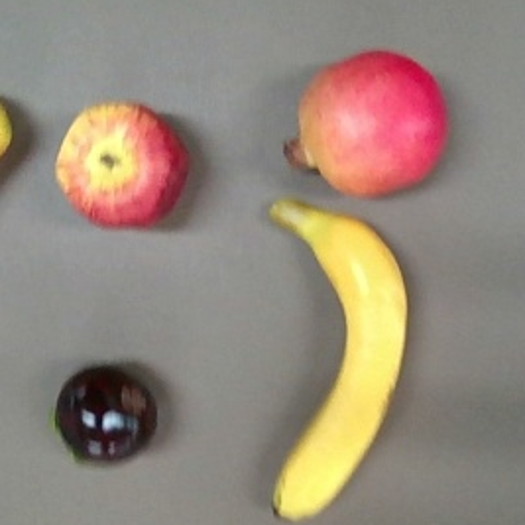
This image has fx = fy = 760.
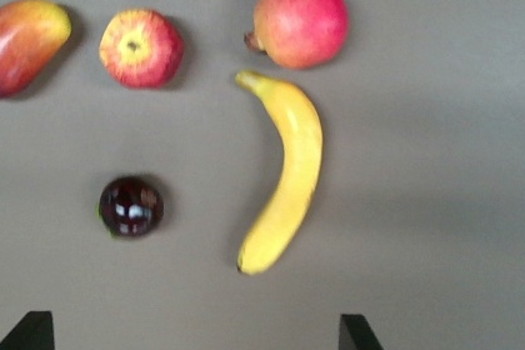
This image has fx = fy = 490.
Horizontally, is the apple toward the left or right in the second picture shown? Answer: left
